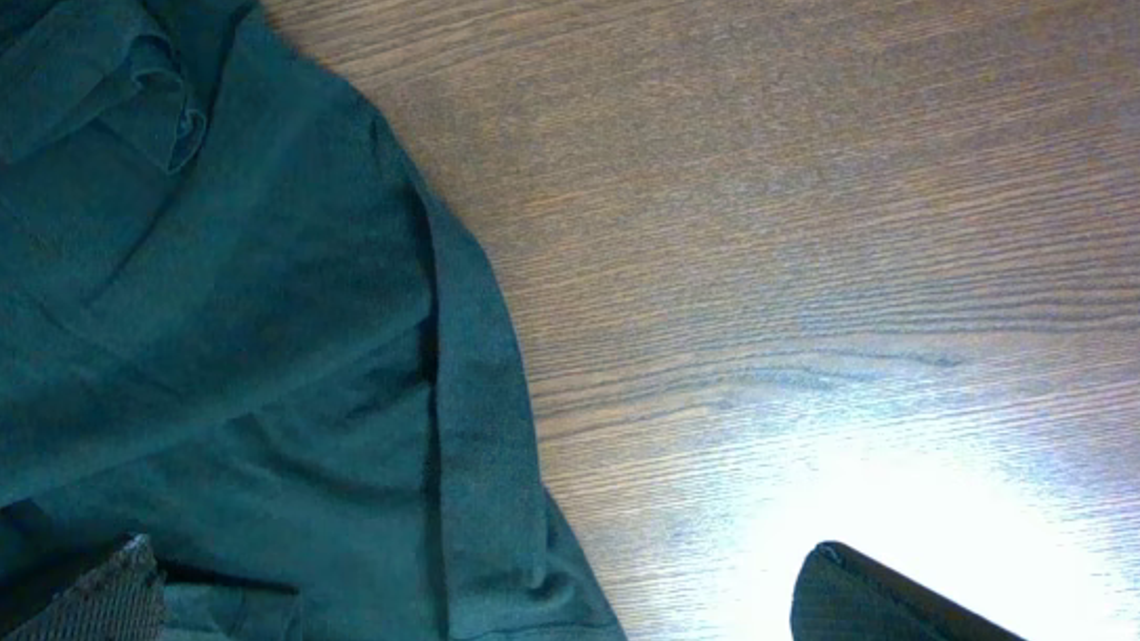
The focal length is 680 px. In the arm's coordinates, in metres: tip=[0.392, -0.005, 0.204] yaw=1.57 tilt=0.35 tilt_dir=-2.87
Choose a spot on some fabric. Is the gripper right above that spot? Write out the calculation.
Fabric: at (162, 339)
Going straight down, the gripper lands at: (525, 358)
Gap right in the image ≈ -0.172 m
Gap up in the image ≈ 0.005 m
Image right, in the arm's axes = (cos(yaw), sin(yaw)) = (cos(1.57), sin(1.57)) = (0.001, 1.000)
Image up, in the arm's axes = (-sin(yaw), cos(yaw)) = (-1.000, 0.001)
Move = gap right × image right + gap up × image up = -0.172 × (0.001, 1.000) + 0.005 × (-1.000, 0.001) = (-0.005, -0.172) m
Goal = tip + move = (0.392, -0.005) + (-0.005, -0.172) = (0.387, -0.177) m
Length of the move = √((-0.005)² + (-0.172)²) = 0.172 m
Lined up (within 0.02 m)? 0.172 ≥ 0.02, so no
